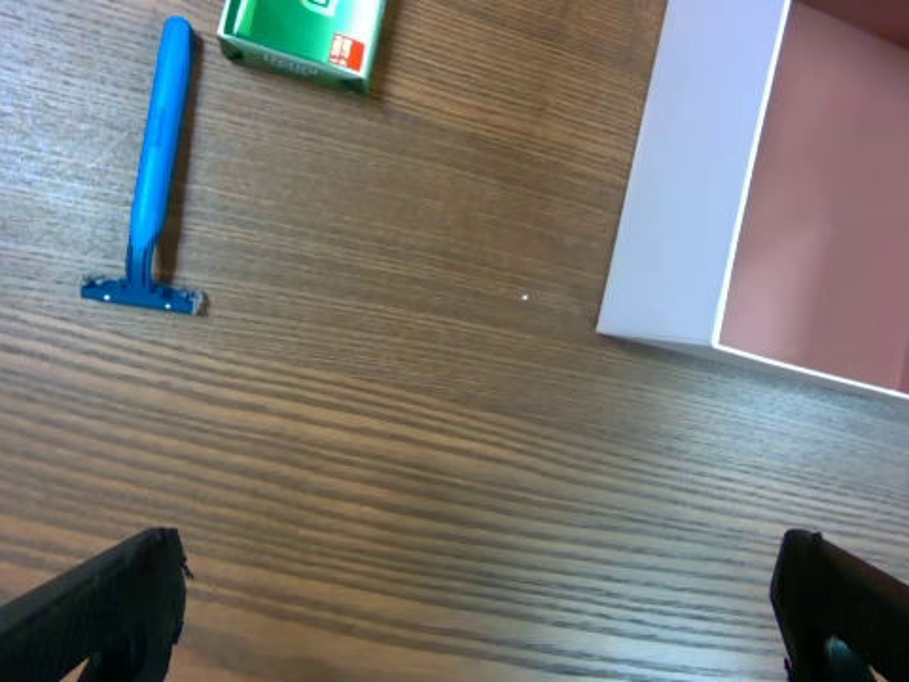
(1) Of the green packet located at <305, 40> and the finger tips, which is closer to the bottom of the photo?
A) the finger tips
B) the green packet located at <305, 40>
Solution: A
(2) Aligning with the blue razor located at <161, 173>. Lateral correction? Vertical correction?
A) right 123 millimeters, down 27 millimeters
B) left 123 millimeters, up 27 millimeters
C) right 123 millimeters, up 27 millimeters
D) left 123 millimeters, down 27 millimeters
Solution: B
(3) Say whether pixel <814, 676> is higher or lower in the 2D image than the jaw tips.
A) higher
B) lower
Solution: B
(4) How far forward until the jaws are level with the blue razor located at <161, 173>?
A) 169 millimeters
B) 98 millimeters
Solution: A
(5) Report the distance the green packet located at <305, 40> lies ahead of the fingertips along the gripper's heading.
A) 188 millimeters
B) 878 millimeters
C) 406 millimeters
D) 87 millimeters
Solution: A
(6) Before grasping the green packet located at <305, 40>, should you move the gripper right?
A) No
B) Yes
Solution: A
